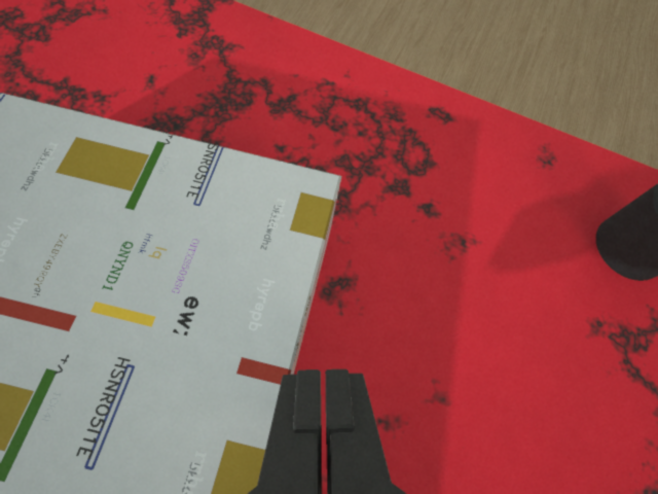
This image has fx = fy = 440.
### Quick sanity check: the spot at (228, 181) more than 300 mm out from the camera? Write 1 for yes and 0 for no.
0

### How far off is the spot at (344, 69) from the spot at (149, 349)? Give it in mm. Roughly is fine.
161 mm.

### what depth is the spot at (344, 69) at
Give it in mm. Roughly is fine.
217 mm.

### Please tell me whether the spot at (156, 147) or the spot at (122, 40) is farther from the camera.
The spot at (122, 40).

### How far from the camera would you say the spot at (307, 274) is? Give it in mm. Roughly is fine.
130 mm.

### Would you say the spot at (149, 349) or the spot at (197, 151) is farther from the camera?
The spot at (197, 151).

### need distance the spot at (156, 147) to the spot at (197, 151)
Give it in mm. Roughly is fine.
13 mm.

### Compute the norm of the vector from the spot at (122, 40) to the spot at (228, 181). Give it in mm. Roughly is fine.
125 mm.

